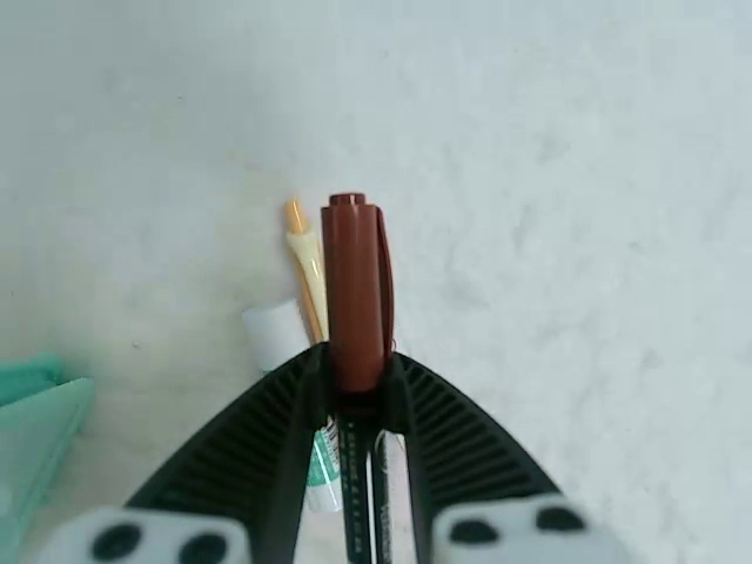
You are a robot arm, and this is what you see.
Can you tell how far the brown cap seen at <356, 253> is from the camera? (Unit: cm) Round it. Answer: 12 centimeters
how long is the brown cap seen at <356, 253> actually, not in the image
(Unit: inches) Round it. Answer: 2 inches
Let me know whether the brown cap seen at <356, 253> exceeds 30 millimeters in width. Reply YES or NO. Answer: NO
